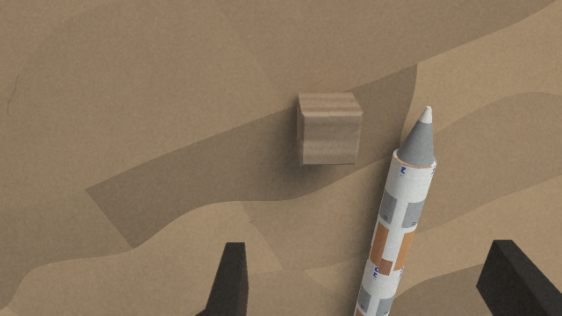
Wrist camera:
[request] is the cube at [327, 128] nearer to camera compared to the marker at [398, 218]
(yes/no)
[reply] Yes
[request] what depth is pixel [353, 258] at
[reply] Around 17.9 cm
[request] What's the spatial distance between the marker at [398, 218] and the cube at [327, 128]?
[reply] Around 5.4 cm
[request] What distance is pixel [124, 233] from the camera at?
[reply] Around 16.7 cm
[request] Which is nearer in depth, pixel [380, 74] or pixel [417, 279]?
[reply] Pixel [380, 74]
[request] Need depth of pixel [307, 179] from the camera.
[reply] Around 15.5 cm
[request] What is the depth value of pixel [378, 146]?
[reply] Around 14.8 cm
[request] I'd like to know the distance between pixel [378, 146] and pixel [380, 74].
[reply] Around 3.0 cm
